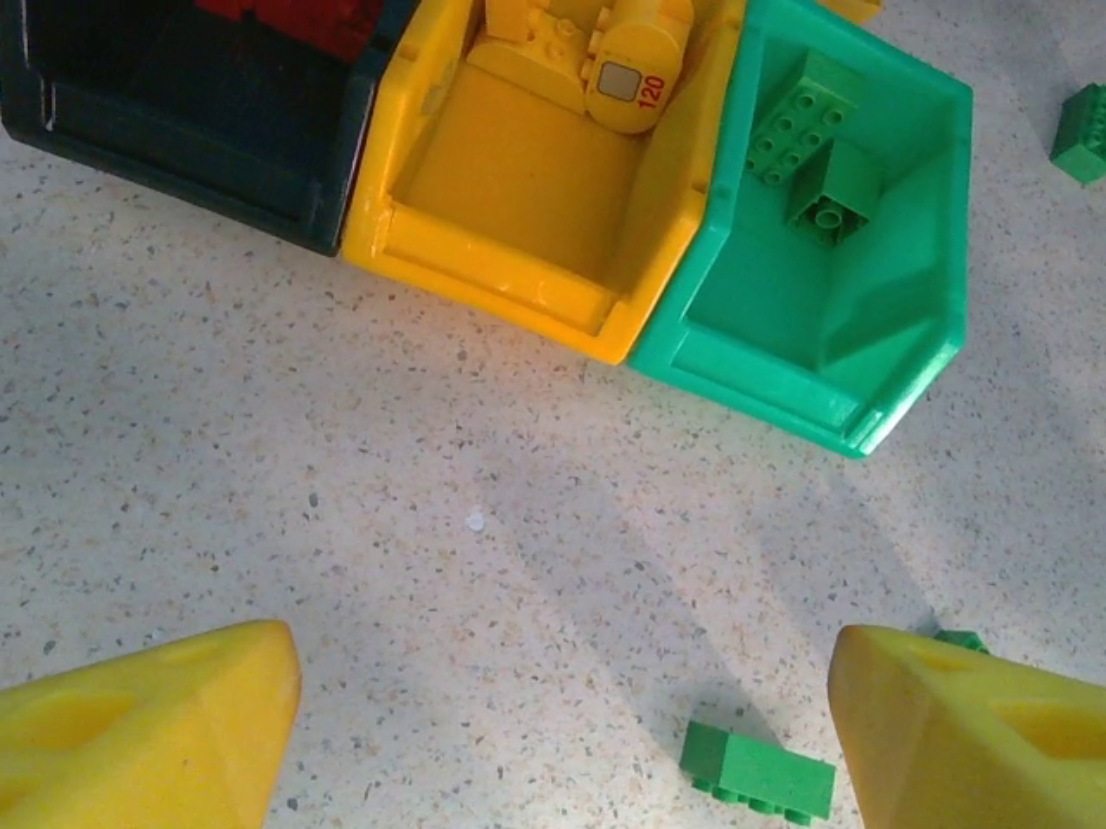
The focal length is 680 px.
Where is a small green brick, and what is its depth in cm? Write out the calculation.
Pixel: (835, 190)
Endpoints: (804, 168), (866, 224)
Apparent size = √((866 - 804)² + (224 - 168)²) = 84 px
Real size ≈ 4.3 cm
Depth = focal length × real size / apparent size = 680 × 4.3 / 84 = 34.8 cm
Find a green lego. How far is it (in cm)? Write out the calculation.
Pixel: (769, 778)
Endpoints: (683, 753), (830, 799)
Apparent size = √((830 - 683)² + (799 - 753)²) = 154 px
Real size ≈ 5.6 cm
Depth = focal length × real size / apparent size = 680 × 5.6 / 154 = 24.7 cm
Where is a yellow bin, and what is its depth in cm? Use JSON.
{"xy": [502, 202], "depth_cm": 31.3}
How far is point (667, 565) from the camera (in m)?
0.292
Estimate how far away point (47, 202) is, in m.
0.260
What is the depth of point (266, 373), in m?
0.266
